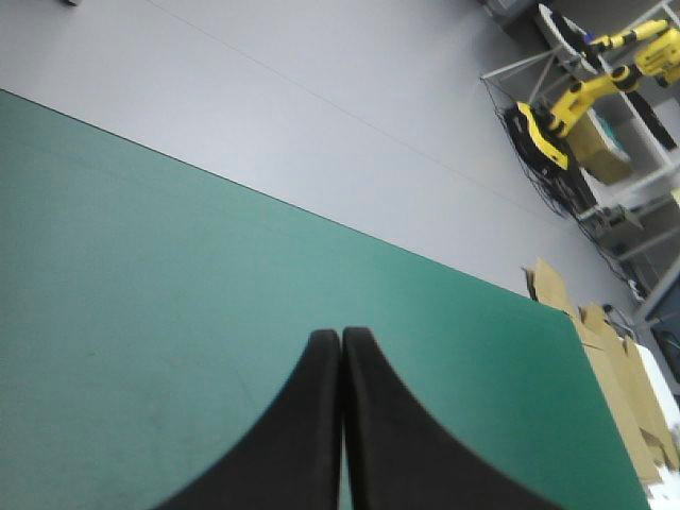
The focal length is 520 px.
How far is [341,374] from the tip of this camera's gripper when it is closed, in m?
0.023

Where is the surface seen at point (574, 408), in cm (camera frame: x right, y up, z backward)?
(36.9, -27.9, -82.2)

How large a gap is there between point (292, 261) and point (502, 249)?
1.998m

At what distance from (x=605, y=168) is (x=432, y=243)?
2.022m

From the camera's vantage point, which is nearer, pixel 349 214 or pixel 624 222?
pixel 349 214

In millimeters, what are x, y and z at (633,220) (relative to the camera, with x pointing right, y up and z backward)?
(1830, 52, -3257)

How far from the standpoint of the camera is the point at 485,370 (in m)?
0.720

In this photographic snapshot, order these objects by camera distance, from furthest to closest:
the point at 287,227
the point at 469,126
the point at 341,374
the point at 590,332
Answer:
the point at 469,126 → the point at 590,332 → the point at 287,227 → the point at 341,374

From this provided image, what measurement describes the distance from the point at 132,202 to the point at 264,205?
15.7cm

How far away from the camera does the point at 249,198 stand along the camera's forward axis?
600 mm

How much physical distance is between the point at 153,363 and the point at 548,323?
0.720 m

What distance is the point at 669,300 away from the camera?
2.839 meters

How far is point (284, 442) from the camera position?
7.4cm

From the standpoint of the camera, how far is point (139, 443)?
39.5 centimetres

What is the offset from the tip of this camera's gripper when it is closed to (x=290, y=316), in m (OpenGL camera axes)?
(-0.048, -0.059, -0.426)

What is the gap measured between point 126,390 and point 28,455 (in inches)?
3.03

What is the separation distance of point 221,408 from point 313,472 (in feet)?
1.363

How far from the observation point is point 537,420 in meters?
0.737

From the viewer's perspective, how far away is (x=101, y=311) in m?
0.421

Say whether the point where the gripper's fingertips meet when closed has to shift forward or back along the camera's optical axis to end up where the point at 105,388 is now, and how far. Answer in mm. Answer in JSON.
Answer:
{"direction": "forward", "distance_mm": 277}

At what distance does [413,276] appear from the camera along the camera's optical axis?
0.729 meters

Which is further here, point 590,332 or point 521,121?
point 521,121

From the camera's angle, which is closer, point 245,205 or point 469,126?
point 245,205

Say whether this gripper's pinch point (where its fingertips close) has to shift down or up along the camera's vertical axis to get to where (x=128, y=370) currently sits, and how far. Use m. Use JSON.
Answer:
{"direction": "down", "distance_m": 0.080}

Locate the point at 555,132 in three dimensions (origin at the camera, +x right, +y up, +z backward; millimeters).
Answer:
(1417, 625, -3418)

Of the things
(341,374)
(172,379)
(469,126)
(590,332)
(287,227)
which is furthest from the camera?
(469,126)

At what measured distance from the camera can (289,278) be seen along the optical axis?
0.573 m
